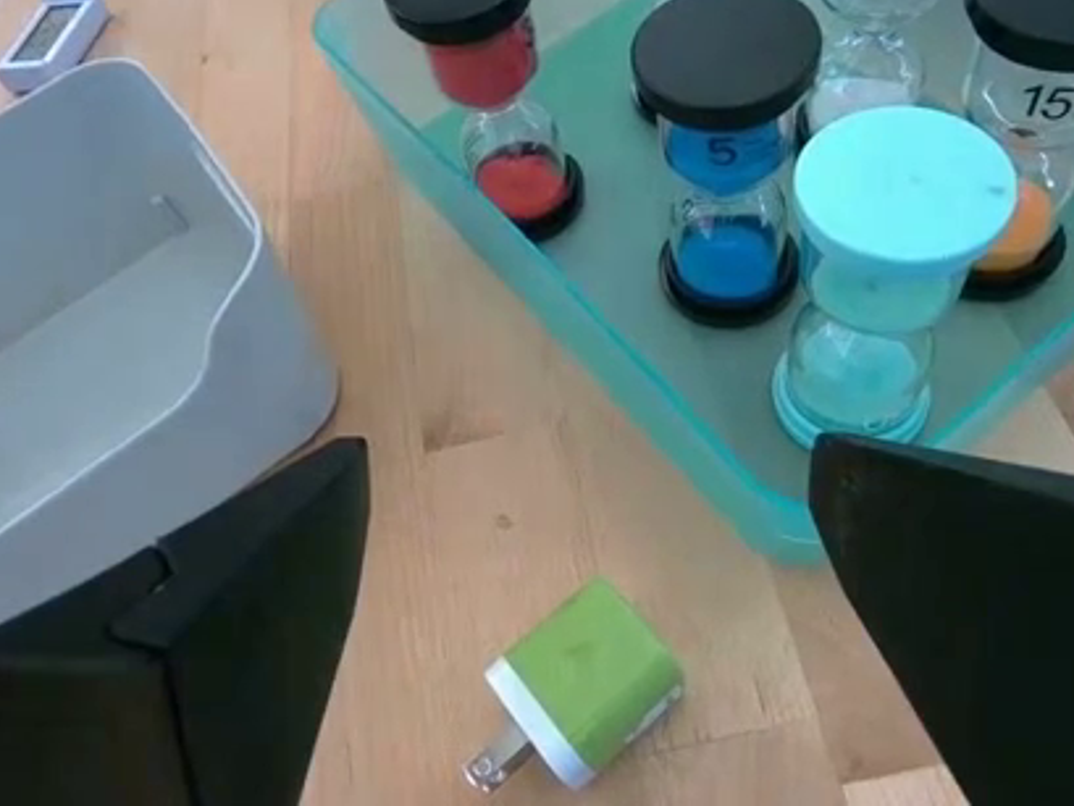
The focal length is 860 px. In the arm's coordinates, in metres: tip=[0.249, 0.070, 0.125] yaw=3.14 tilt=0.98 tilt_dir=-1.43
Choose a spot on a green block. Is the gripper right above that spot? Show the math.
Green block: pixel (579, 681)
Where the gripper would land: (672, 677)
Error right in the picture: about -0.021 m
Error up in the picture: about -0.001 m
Picture right, in the arm's axes = (cos(yaw), sin(yaw)) = (cos(3.14), sin(3.14)) = (-1.000, 0.002)
Picture up, in the arm's axes = (-sin(yaw), cos(yaw)) = (-0.002, -1.000)
Move = error right * picture right + error up * picture up = -0.021 * (-1.000, 0.002) + (-0.001) * (-0.002, -1.000) = (0.021, 0.001) m
Target = tip + move = (0.249, 0.070) + (0.021, 0.001) = (0.270, 0.071) m
Length of the move = sqrt(0.021^2 + 0.001^2) = 0.021 m
Lined up (within 0.02 m)? 0.021 >= 0.02, so no
